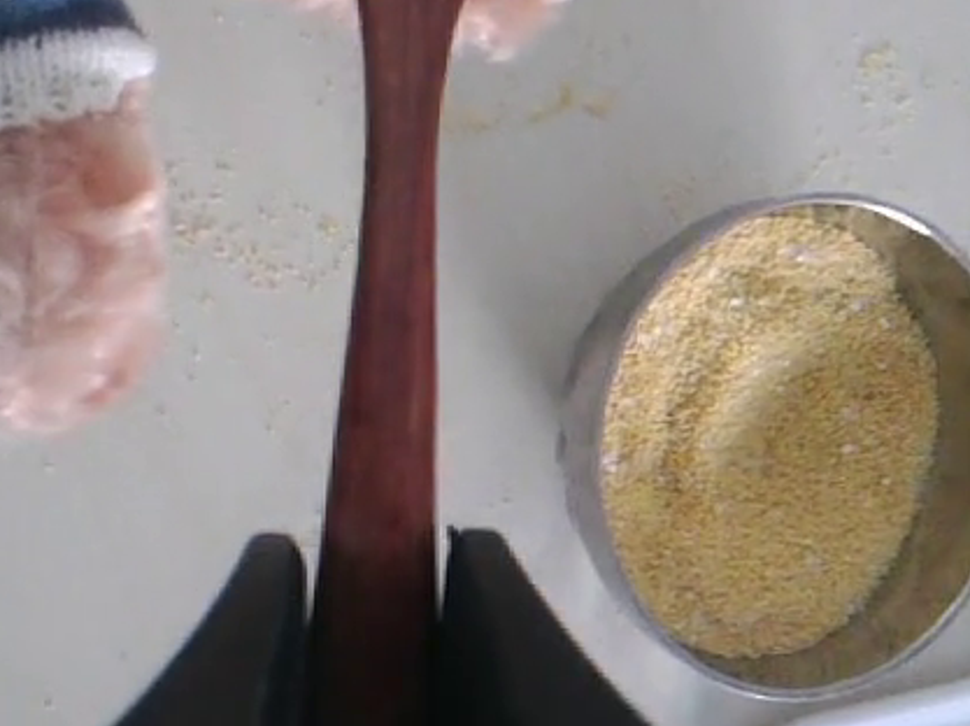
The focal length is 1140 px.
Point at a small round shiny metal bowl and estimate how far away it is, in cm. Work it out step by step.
Pixel: (938, 568)
Edges: (634, 270), (965, 601)
Size in the image = √((965 - 634)² + (601 - 270)²) = 468 px
Real size ≈ 13.9 cm
Distance = focal length × real size / size in the image = 1140 × 13.9 / 468 = 33.9 cm
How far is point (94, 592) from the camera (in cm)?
32.0
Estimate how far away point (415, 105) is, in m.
0.116
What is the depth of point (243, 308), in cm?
32.9
